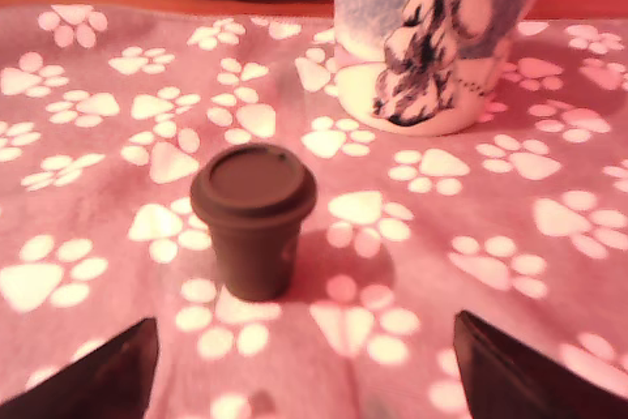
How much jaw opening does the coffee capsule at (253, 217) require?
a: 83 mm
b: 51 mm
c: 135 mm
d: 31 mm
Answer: d
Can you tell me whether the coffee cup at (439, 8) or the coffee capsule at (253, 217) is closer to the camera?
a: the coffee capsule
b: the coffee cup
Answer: a
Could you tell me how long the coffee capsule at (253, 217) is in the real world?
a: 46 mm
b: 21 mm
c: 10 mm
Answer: a
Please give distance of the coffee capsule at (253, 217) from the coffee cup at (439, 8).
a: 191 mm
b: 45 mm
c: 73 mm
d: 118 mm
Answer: d
